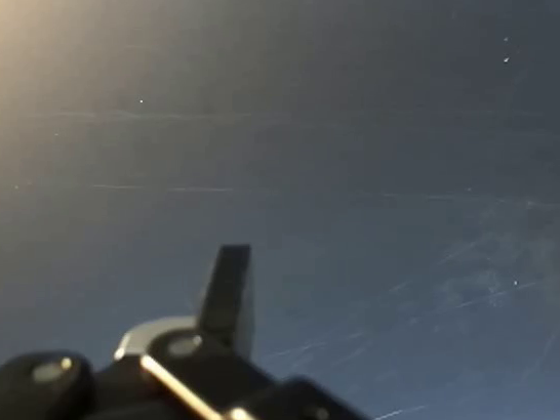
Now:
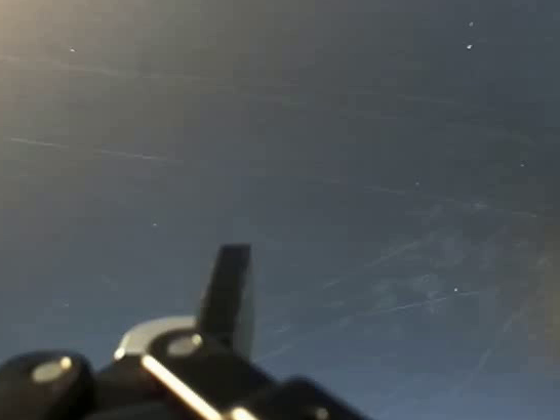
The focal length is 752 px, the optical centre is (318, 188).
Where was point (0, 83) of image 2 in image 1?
[77, 137]
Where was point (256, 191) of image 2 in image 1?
[319, 210]
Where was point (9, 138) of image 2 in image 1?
[89, 185]
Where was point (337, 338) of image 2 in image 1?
[407, 338]
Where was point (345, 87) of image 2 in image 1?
[392, 108]
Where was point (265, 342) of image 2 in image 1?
[339, 348]
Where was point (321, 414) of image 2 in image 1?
on the gripper
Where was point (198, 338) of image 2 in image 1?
on the gripper
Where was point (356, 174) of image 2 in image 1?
[410, 186]
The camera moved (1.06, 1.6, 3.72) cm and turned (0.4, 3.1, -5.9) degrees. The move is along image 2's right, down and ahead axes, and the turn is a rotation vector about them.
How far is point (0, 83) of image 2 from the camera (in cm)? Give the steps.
In image 1: (77, 137)
Lens distortion: small
Without the rotation = (77, 137) rotated by (-0.4, -3.1, 5.9) degrees = (38, 114)
Shift in x = 38 - 0 = 38 px
Pixels from centre = 38 - 318 = -280 px
Depth = (focal length · move right - pixels from centre · move ahead) / shift = (752 · 1.06 - (-280) · 3.72) / 38 = (797.12 - (-1041.6)) / 38 = 1838.72 / 38 = 48.4 cm
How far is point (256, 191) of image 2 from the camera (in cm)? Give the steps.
In image 1: (319, 210)
Lens distortion: small
Without the rotation = (319, 210) rotated by (-0.4, -3.1, 5.9) degrees = (276, 213)
Shift in y = 213 - 191 = 22 px
Pixels from centre = 213 - 188 = 25 px
Depth = (focal length · move down - pixels from centre · move ahead) / shift = (752 · 1.6 - 25 · 3.72) / 22 = (1203.2 - 93) / 22 = 1110.2 / 22 = 50.5 cm
